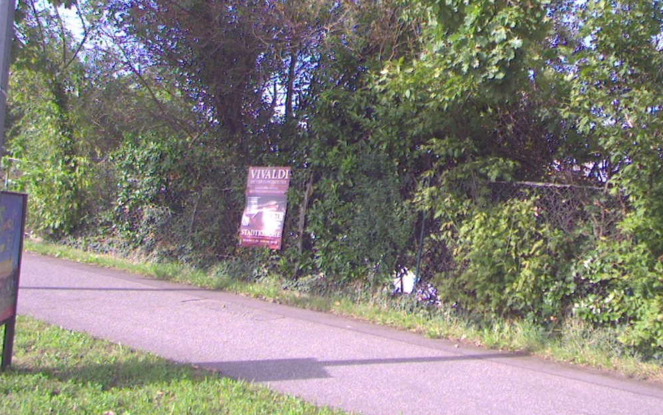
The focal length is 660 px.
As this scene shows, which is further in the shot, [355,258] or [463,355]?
[355,258]

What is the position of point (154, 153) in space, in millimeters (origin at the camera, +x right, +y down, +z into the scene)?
(-2998, -880, 11601)

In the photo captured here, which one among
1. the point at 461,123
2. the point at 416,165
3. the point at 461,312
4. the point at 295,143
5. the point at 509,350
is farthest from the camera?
the point at 295,143

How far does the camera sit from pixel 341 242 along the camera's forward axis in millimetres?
9162

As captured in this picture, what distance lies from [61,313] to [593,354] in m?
5.68

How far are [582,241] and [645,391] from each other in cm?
202

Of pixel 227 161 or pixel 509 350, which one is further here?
pixel 227 161

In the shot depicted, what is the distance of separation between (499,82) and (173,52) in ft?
25.2

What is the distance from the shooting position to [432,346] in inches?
274

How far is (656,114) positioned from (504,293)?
2.51 m

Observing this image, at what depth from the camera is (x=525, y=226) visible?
7338 millimetres

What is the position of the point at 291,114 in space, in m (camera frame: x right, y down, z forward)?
(-0.62, -1.42, 10.80)

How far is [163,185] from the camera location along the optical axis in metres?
11.5

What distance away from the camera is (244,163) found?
11.1 meters

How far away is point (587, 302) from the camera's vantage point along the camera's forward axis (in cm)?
707

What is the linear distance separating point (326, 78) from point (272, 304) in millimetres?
3166

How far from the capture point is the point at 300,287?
9421 mm

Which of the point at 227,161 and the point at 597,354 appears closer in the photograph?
the point at 597,354

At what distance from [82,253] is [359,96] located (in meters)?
6.17

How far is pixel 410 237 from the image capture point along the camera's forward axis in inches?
332

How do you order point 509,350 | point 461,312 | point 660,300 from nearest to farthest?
point 660,300 → point 509,350 → point 461,312

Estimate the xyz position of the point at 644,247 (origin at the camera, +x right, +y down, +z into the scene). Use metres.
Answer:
(3.88, 0.47, 7.88)

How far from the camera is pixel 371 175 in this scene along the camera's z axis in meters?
9.38
